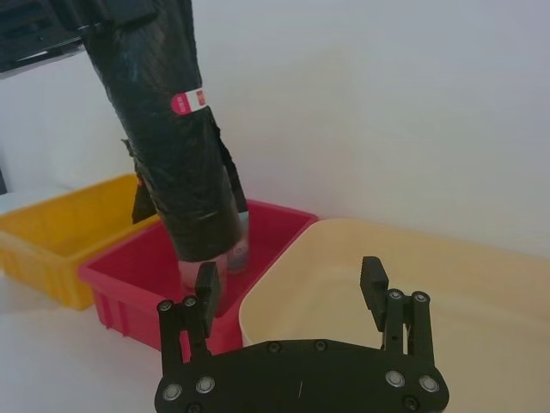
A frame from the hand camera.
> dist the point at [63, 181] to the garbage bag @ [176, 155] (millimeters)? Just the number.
666
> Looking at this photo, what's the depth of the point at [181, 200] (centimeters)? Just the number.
18.9
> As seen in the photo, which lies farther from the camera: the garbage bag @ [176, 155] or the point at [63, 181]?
point at [63, 181]
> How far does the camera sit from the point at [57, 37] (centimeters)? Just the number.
13.8
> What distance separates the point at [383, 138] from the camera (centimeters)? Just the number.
40.0
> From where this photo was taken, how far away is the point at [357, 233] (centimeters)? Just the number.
43.1
